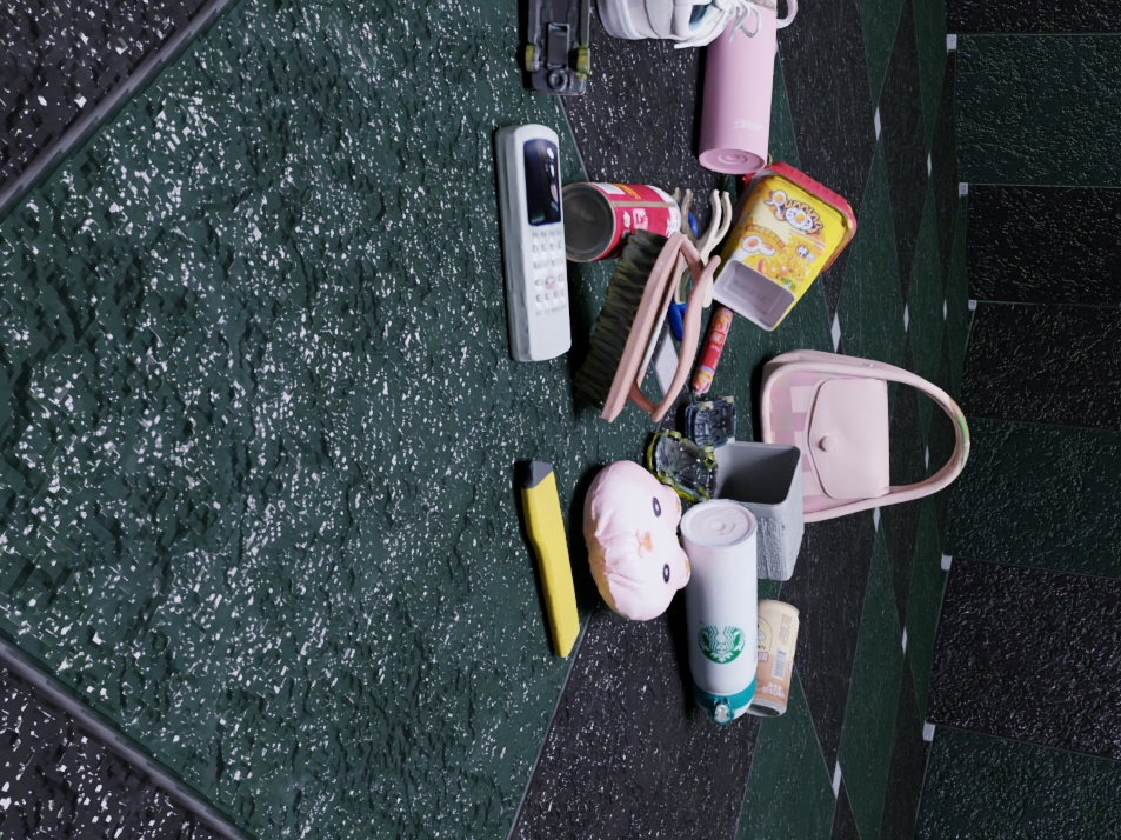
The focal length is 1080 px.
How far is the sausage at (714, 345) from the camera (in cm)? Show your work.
Opposite edges: (726, 307), (696, 395)
Actual span ≈ 9.1 cm
Apparent span = √((726 − 696)² + (395 − 307)²) = 93 px
Distance from the camera = focal length × actual span / apparent span = 1080 × 9.1 / 93 = 105.7 cm
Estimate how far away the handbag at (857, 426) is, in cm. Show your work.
Opposite edges: (761, 435), (970, 435)
Actual span ≈ 23.7 cm
Apparent span = 970 − 761 = 209 px
Distance from the camera = focal length × actual span / apparent span = 1080 × 23.7 / 209 = 122.5 cm
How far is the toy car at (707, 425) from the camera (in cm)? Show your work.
Opposite edges: (684, 421), (736, 421)
Actual span ≈ 4.9 cm
Apparent span = 736 − 684 = 52 px
Distance from the camera = focal length × actual span / apparent span = 1080 × 4.9 / 52 = 101.8 cm
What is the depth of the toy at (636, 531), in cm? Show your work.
Opposite edges: (624, 460), (646, 620)
Actual span ≈ 12.6 cm
Apparent span = √((646 − 624)² + (620 − 460)²) = 162 px
Distance from the camera = focal length × actual span / apparent span = 1080 × 12.6 / 162 = 84.0 cm
